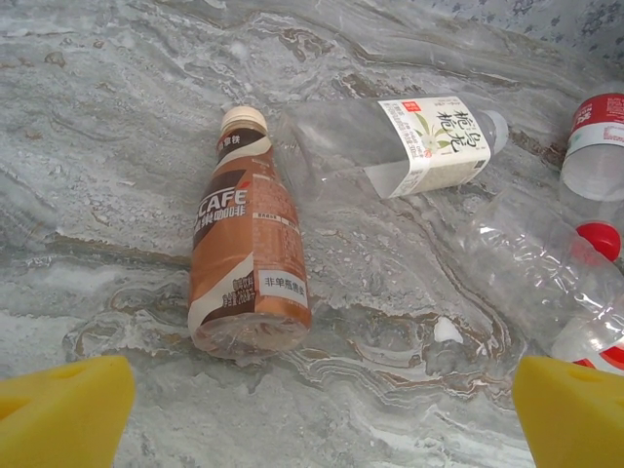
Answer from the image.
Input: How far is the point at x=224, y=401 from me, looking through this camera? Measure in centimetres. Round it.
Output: Around 20cm.
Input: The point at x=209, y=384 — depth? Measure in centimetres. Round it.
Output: Around 20cm.
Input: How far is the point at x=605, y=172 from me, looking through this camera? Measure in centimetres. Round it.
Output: Around 34cm.
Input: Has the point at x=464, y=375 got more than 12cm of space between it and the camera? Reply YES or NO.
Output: YES.
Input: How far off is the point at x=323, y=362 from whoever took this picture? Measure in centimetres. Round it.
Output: Around 22cm.
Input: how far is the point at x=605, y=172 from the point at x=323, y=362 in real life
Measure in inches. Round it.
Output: Around 12in.
